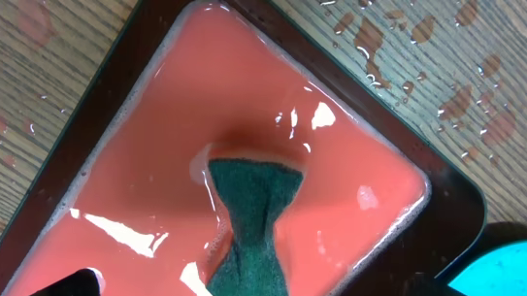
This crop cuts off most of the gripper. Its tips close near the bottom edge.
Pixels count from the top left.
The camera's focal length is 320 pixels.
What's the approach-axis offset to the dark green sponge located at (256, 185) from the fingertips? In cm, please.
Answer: 6.9
